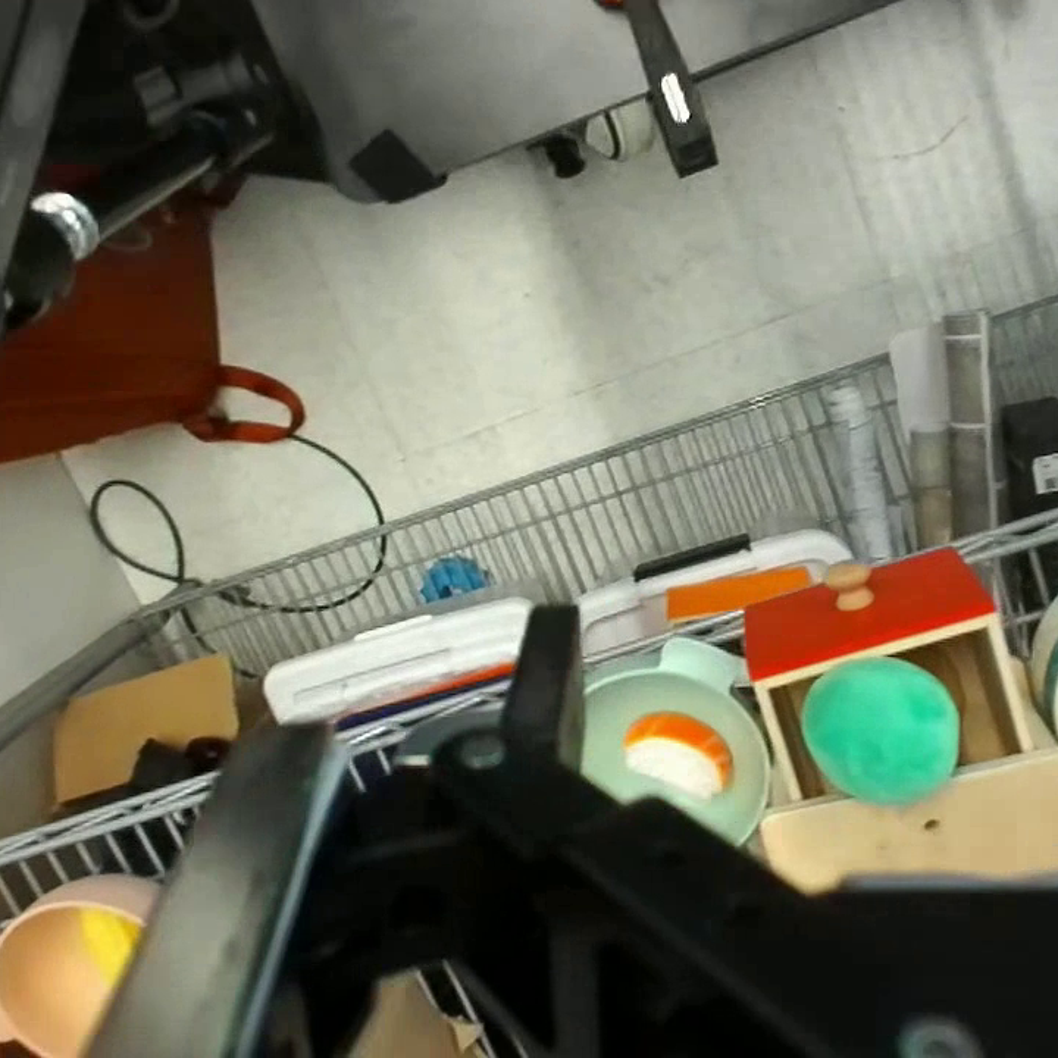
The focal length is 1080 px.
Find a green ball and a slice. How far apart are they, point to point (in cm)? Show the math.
Green ball: at (880, 729), depth ~ 44.3 cm
Slice: at (678, 754), depth ~ 56.9 cm
Difference across the image ~ 9.2 cm
Depth difference = 56.9 - 44.3 = 12.6 cm
Distance = sqrt(difference across the image**2 + depth difference**2) = sqrt(9.2**2 + 12.6**2) = 15.6 cm
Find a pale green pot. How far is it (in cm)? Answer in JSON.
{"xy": [604, 736], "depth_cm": 56.9}
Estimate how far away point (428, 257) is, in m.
1.225
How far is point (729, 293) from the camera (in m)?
1.224
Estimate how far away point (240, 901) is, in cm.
9.4
